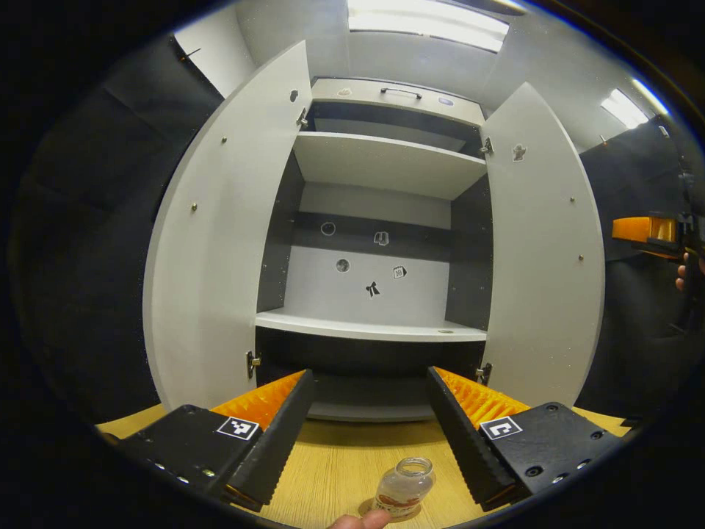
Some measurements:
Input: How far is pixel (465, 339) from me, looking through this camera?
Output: 0.390 metres.
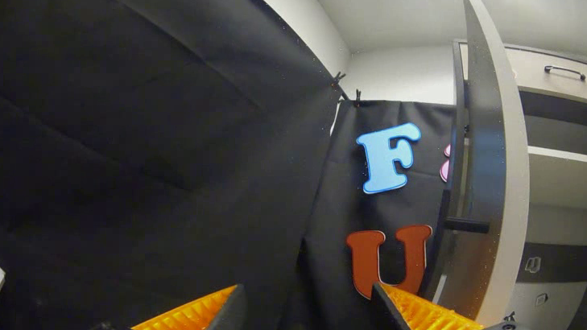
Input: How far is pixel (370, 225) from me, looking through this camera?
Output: 0.709 metres.
